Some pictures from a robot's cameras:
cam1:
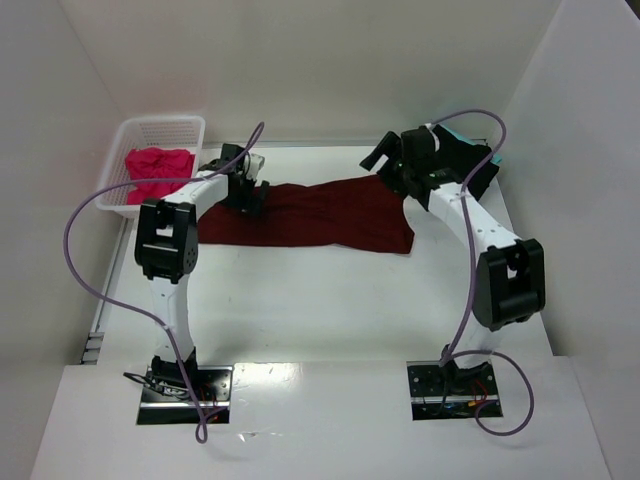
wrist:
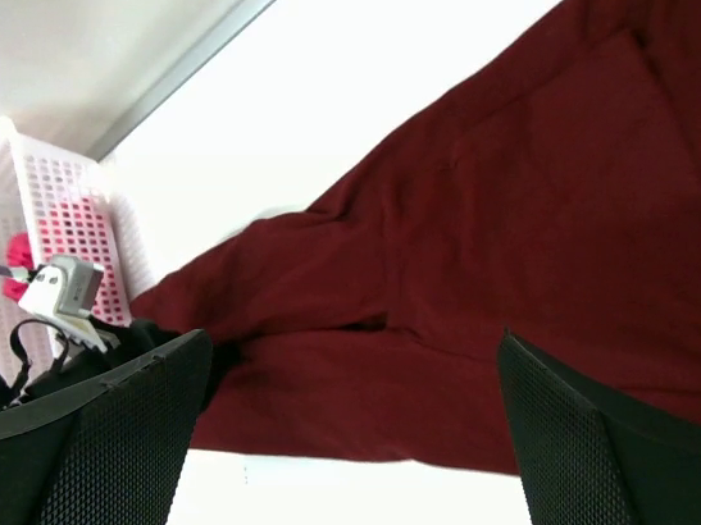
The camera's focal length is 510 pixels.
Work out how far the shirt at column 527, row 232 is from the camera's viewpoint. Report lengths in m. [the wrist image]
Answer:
0.289
